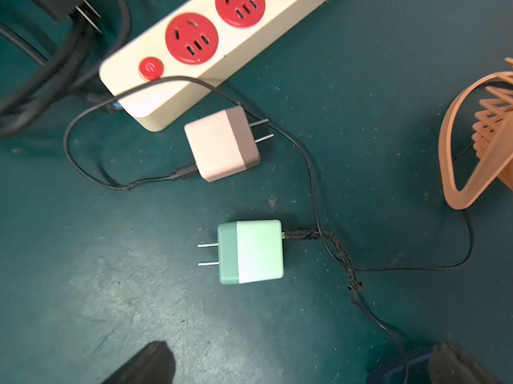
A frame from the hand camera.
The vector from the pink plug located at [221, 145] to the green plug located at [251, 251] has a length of 74mm.
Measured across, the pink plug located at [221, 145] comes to 44mm.
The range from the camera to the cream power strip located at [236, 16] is 209mm.
